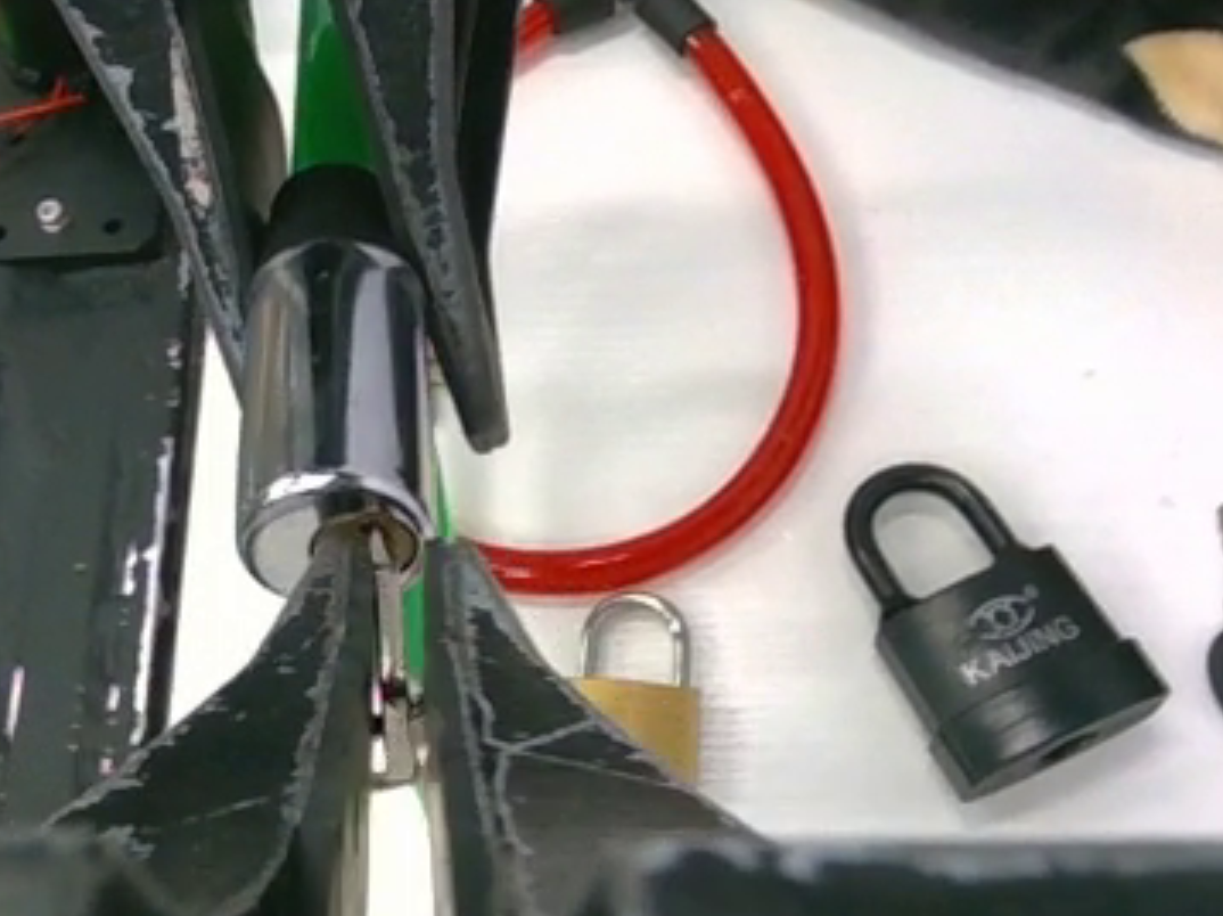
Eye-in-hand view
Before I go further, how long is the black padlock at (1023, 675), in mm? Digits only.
88
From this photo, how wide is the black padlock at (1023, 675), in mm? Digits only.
51
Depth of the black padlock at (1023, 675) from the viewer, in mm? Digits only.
368
